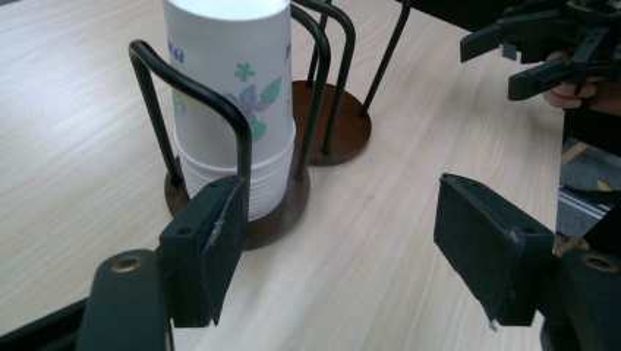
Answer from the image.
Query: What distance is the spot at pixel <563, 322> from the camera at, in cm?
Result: 6.3 cm
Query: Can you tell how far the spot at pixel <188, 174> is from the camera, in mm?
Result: 192 mm
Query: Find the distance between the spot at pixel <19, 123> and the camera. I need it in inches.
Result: 10.0 in
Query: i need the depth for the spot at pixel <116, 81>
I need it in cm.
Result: 30.0 cm
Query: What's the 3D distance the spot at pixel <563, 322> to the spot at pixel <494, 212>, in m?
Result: 0.025 m
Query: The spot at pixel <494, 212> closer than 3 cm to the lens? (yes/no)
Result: no
